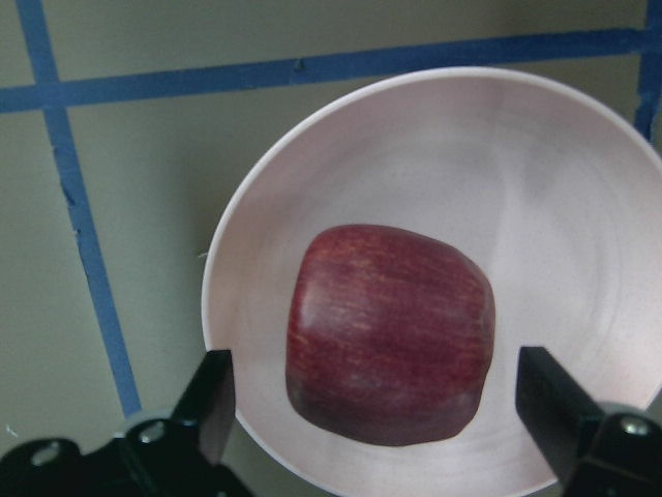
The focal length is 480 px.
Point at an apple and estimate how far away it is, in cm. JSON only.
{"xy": [391, 323], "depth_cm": 14.4}
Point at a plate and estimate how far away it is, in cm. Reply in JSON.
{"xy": [504, 165], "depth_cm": 19.4}
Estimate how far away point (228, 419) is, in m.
0.138
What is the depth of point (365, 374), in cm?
14.4
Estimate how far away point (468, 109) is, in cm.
17.8
